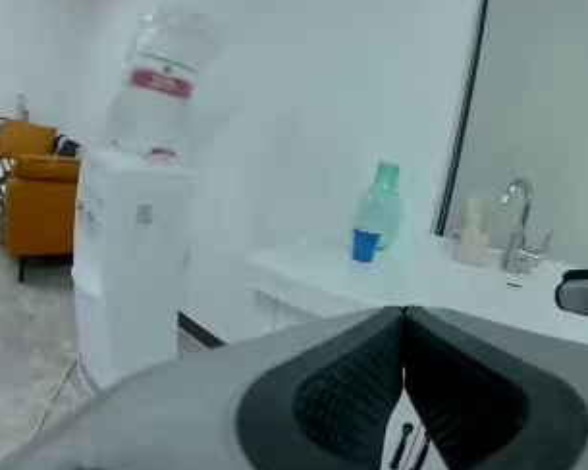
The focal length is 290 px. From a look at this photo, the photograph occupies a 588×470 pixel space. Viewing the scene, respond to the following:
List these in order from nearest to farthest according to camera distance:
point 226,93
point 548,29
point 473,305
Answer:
point 473,305 → point 548,29 → point 226,93

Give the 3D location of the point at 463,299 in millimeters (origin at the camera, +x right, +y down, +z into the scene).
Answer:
(291, 130, 468)

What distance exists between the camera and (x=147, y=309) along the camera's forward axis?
1.024m

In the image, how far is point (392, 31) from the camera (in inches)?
31.83

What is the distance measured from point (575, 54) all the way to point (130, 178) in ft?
5.017

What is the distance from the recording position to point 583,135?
0.611 m

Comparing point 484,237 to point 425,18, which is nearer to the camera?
point 484,237

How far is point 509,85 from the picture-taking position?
2.392 ft

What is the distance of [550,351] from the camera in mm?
61

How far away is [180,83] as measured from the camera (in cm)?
86.6

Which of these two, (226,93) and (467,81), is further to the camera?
(226,93)

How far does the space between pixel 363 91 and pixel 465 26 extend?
0.422 m

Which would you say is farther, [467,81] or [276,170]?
[276,170]

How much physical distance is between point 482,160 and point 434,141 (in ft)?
0.750

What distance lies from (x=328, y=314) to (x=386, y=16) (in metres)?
0.996

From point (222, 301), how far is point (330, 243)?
0.813 meters

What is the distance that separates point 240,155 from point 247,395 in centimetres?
124.8

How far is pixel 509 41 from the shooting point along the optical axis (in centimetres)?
69.6

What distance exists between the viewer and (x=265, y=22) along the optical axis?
44.69 inches

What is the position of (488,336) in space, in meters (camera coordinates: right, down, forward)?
(0.057, 0.035, 0.078)

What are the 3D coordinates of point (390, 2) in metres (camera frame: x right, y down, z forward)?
(0.293, -0.834, 0.797)

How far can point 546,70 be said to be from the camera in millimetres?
641

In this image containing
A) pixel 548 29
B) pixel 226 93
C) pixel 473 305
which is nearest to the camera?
pixel 473 305
